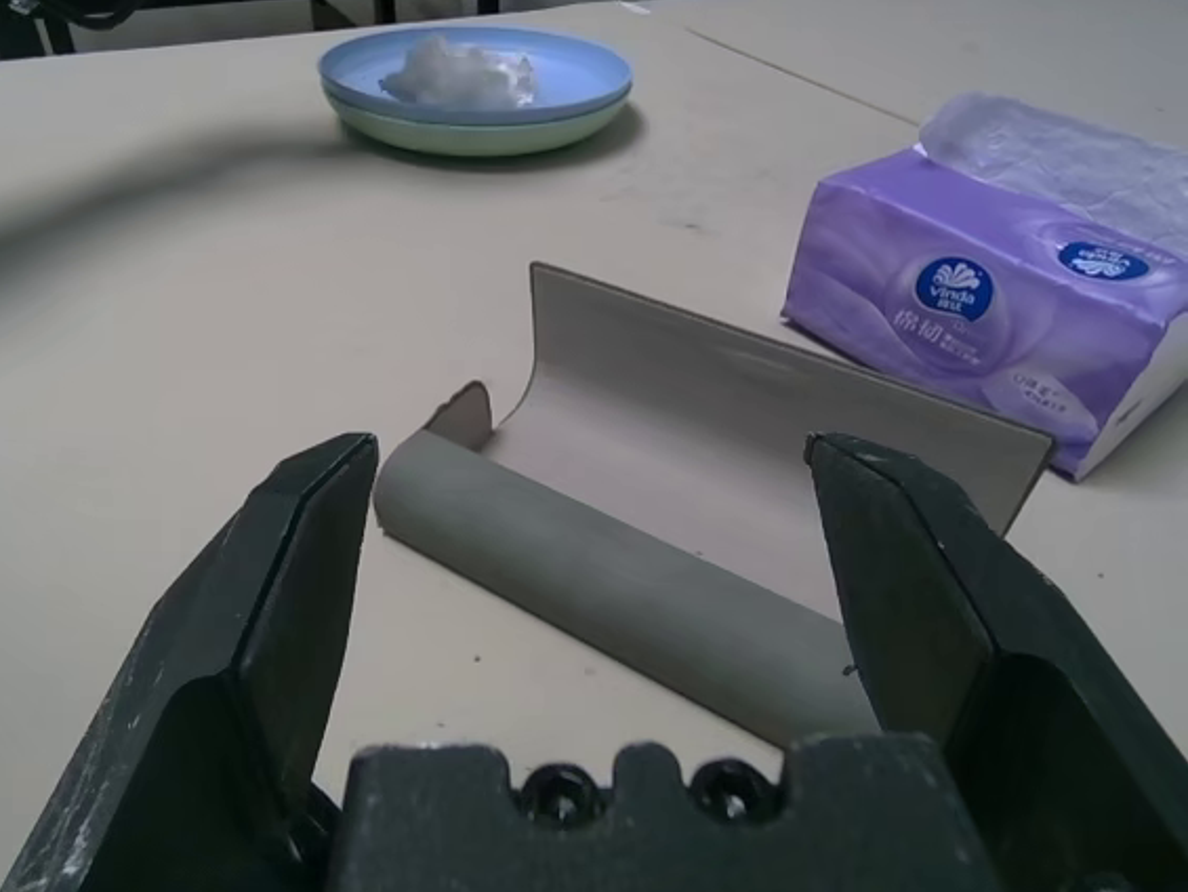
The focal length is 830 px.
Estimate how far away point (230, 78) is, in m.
0.60
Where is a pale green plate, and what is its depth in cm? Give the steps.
Position in the image: (478, 131)
Edge pixels: (349, 126), (600, 128)
Apparent size = sqrt((600 - 349)^2 + (128 - 126)^2) = 251 px
Physical size: about 14.7 cm
Distance from the camera = focal length * physical size / apparent size = 830 * 14.7 / 251 = 48.6 cm
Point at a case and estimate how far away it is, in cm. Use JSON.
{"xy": [688, 470], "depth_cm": 26.8}
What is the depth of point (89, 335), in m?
0.33
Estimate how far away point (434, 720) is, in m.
0.20
